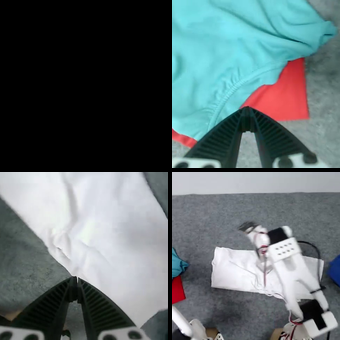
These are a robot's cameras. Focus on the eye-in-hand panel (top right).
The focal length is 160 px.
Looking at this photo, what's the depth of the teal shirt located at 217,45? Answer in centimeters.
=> Roughly 20.2 cm from the viewpoint.
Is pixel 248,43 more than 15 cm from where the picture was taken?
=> yes
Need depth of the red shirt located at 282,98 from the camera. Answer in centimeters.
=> The red shirt located at 282,98 sits about 20.9 cm away.
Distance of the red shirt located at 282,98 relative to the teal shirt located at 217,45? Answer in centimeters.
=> They're about 10.8 cm apart.
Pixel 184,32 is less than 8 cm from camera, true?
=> no
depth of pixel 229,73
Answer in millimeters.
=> Approximately 207 mm.
